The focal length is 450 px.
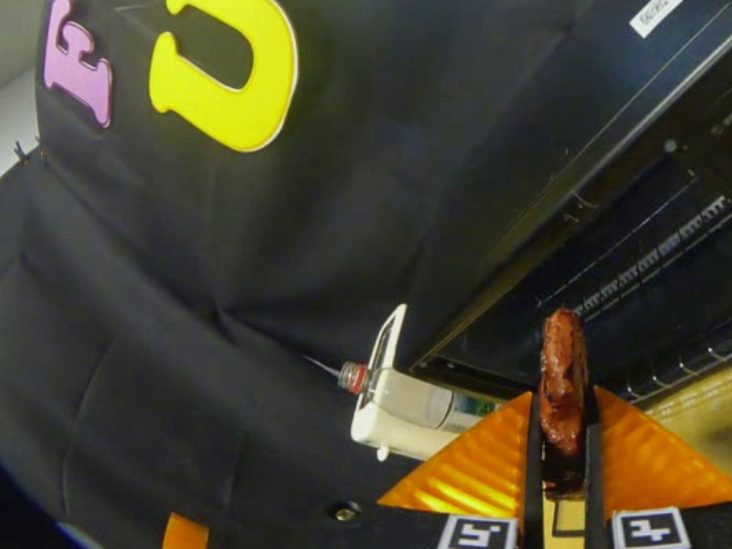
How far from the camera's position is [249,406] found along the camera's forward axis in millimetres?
1132

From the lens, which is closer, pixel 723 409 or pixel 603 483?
pixel 603 483

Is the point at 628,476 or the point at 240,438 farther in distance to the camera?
the point at 240,438

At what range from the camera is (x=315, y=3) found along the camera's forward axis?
1.490ft

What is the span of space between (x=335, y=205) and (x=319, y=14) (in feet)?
1.139

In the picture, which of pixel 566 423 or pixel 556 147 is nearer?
pixel 566 423

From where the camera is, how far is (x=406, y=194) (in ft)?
2.197

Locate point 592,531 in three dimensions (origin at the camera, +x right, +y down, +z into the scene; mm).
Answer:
(35, 59, 64)

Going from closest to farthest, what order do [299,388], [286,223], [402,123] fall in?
[402,123] → [286,223] → [299,388]

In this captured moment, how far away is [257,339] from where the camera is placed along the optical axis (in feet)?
3.255

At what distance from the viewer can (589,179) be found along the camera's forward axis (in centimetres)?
15.2

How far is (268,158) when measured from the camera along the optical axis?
686mm

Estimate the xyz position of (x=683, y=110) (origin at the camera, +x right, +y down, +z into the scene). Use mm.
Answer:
(105, -64, 112)

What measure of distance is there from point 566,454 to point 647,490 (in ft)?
0.100

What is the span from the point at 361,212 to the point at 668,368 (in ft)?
1.861

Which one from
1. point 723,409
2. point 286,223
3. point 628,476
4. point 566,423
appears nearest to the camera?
point 628,476

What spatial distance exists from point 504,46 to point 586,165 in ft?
1.161

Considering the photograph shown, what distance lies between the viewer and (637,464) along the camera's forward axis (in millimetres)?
80

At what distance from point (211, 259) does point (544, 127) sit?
2.668ft

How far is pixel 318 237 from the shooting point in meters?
0.784

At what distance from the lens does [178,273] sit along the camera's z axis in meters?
0.975

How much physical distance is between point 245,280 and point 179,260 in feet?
0.617

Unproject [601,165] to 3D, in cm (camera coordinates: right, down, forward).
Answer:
(8.8, -4.7, 14.5)
